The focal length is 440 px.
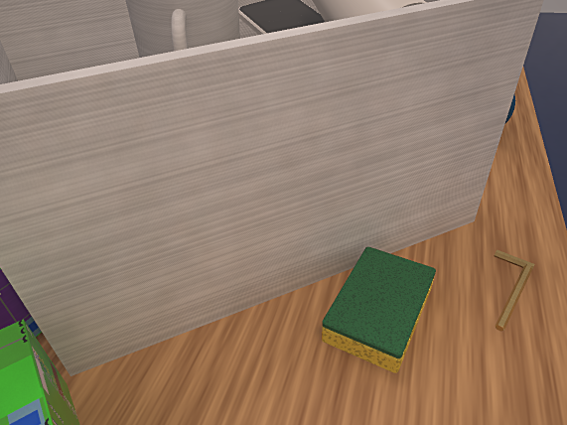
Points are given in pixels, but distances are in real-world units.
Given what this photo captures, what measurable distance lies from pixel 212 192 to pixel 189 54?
9.0 cm

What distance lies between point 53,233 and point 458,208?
1.158ft

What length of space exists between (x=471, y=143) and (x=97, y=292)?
0.32 metres

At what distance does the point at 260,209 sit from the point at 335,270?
11.8 cm

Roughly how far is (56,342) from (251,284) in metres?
0.15

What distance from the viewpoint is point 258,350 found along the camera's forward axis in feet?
1.14

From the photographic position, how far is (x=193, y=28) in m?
0.33

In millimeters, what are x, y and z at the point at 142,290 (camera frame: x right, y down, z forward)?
(-102, 57, 316)

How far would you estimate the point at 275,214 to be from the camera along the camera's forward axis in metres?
0.33

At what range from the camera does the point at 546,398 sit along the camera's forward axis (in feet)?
1.01

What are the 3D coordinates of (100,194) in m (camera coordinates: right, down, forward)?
(-0.109, -0.011, 0.260)

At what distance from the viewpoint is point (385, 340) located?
319 millimetres

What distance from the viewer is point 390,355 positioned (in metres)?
0.32

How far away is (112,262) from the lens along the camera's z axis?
0.955 feet

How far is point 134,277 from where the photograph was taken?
306 millimetres

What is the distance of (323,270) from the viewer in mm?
395

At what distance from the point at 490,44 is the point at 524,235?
8.00 inches

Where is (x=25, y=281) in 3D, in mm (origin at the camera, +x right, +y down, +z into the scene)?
(-161, 43, 270)
